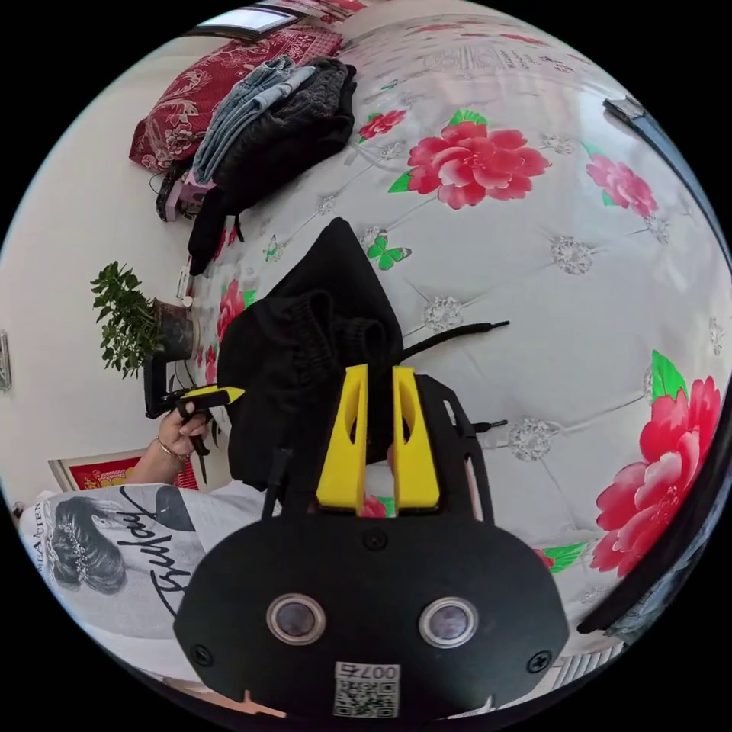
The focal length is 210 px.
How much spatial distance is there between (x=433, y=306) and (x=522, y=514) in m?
0.232

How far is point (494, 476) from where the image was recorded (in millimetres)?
174

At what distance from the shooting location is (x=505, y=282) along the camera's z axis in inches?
6.39

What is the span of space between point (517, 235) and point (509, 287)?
57 millimetres

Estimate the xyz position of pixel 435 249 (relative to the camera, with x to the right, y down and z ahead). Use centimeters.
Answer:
(7.4, -13.5, 19.9)

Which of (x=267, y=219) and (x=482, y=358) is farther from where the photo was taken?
(x=267, y=219)

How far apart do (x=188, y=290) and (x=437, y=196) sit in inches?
56.47

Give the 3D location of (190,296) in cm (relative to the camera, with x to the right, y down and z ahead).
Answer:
(-104.4, -47.0, 96.2)

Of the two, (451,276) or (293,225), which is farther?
(293,225)

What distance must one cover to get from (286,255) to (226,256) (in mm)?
441

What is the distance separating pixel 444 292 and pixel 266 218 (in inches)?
19.87

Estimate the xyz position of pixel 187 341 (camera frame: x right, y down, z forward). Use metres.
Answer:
(-0.807, -0.159, 0.762)

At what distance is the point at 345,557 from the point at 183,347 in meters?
1.095

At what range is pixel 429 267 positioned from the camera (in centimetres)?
20.5

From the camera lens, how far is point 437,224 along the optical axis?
0.639ft

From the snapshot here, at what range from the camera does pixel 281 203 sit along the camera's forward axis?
377mm

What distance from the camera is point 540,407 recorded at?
0.150m

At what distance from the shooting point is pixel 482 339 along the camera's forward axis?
0.180 meters

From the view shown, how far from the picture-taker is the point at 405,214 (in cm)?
21.6

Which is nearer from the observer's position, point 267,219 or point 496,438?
point 496,438

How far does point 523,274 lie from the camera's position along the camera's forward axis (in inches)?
5.96
